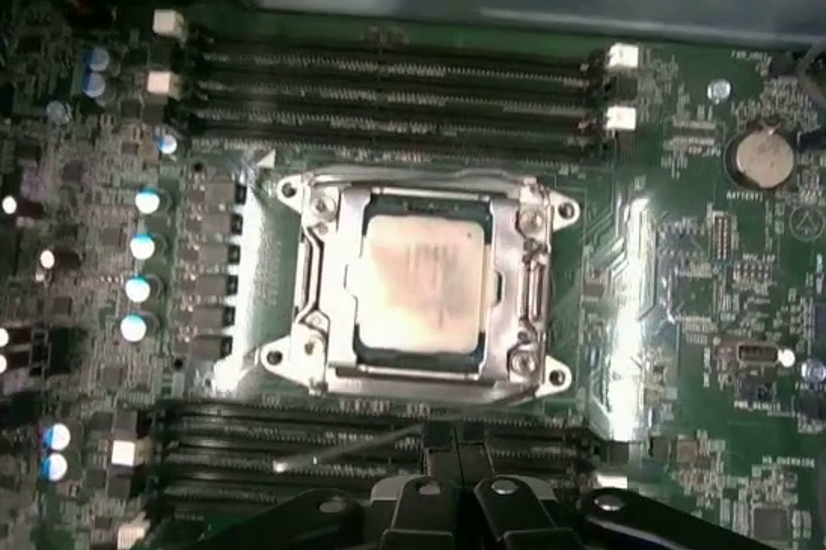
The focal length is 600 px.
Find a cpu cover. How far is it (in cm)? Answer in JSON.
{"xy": [531, 290], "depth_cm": 19.5}
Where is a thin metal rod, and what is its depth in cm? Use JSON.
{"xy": [347, 449], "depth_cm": 19.5}
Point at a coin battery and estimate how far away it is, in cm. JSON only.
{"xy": [763, 157], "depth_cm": 20.1}
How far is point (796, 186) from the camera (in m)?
0.21
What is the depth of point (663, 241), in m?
0.20
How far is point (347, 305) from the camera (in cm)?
19.3
